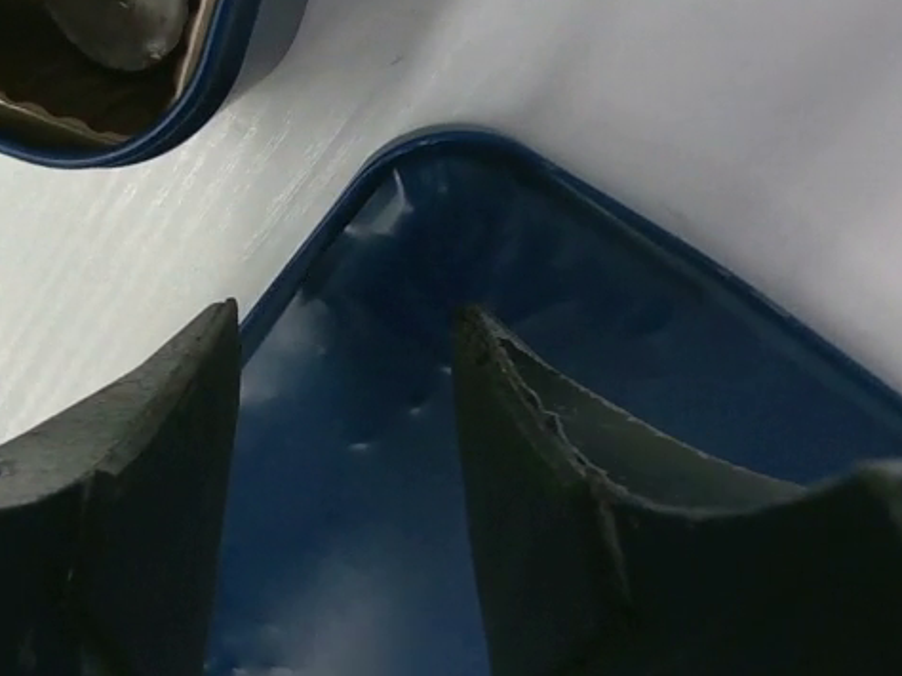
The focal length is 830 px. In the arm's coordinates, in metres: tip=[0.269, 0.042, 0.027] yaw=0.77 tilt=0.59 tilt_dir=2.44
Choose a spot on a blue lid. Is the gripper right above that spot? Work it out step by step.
Blue lid: pixel (615, 339)
Going straight down, the gripper lands at: (349, 282)
Offset right in the image ≈ 0.053 m
Offset up in the image ≈ -0.010 m
Image right, in the arm's axes = (cos(yaw), sin(yaw)) = (cos(0.77), sin(0.77)) = (0.718, 0.696)
Image up, in the arm's axes = (-sin(yaw), cos(yaw)) = (-0.696, 0.718)
Move = offset right × image right + offset up × image up = 0.053 × (0.718, 0.696) + (-0.010) × (-0.696, 0.718) = (0.045, 0.030) m
Goal = tip + move = (0.269, 0.042) + (0.045, 0.030) = (0.314, 0.072) m
Distance to move = √(0.045² + 0.030²) = 0.054 m
Lined up (within 0.02 m)? 0.054 ≥ 0.02, so no
